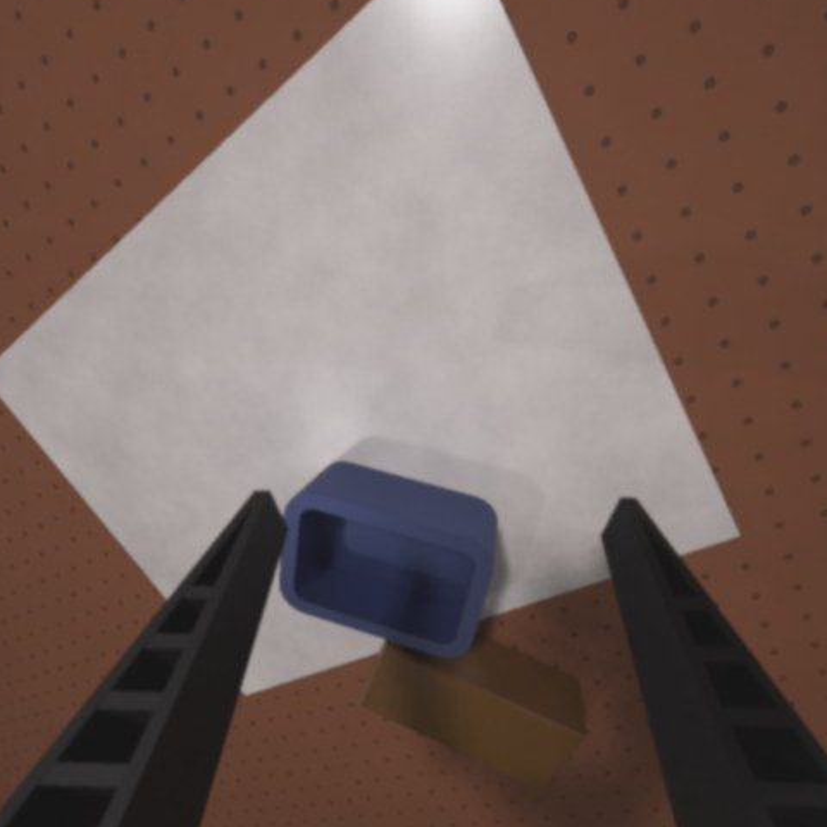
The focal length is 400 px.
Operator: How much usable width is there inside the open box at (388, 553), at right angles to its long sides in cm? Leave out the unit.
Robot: 5
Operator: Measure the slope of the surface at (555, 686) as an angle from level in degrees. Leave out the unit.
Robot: 90
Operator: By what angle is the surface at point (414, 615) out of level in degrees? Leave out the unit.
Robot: 90
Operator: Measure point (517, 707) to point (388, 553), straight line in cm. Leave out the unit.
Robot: 9
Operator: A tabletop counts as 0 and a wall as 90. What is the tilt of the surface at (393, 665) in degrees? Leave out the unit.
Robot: 0
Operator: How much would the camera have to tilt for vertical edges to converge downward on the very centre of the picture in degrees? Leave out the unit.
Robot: 22
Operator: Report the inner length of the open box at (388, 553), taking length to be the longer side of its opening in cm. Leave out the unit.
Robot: 8
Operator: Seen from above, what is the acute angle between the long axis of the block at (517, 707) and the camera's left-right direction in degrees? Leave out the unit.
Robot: 20
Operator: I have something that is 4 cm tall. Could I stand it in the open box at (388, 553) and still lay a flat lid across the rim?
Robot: no
